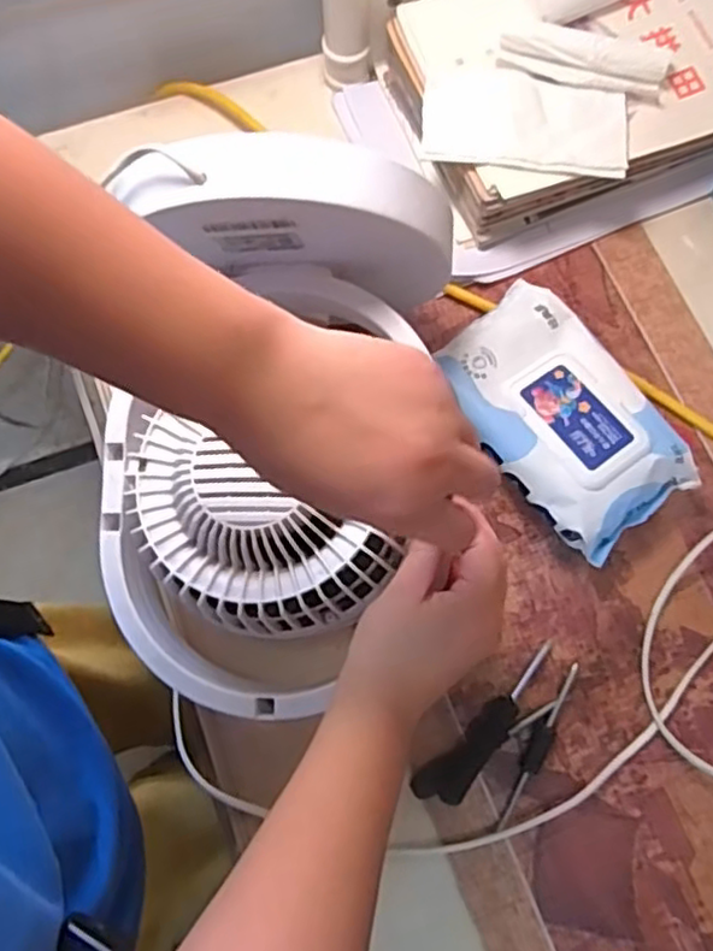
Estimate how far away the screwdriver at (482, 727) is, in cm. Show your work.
Opposite edges: (551, 651), (437, 781)
Real size across the view ≈ 11.7 cm
Apparent size = √((551 − 437)² + (781 − 651)²) = 173 px
Focal length ≈ 750 px
Distance = focal length × real size / apparent size = 750 × 11.7 / 173 = 50.7 cm
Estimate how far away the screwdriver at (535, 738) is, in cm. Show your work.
Opposite edges: (574, 662), (501, 829)
Real size across the view ≈ 12.3 cm
Apparent size = √((574 − 501)² + (829 − 662)²) = 182 px
Distance = focal length × real size / apparent size = 750 × 12.3 / 182 = 50.7 cm
